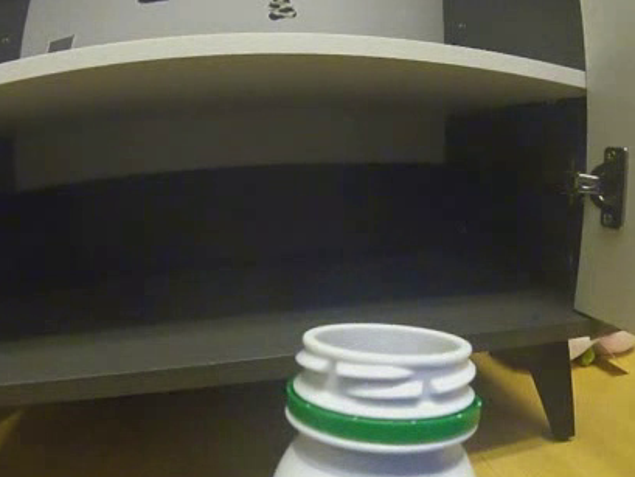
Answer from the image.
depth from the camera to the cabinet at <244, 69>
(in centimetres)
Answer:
approximately 28.5 cm
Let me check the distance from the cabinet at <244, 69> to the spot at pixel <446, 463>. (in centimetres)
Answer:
approximately 27.0 cm
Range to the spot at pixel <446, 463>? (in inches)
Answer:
approximately 3.3 in
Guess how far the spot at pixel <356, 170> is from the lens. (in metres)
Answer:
approximately 0.486 m
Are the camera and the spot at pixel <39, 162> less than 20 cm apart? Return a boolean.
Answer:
false
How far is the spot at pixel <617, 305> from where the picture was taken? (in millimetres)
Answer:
approximately 259 mm
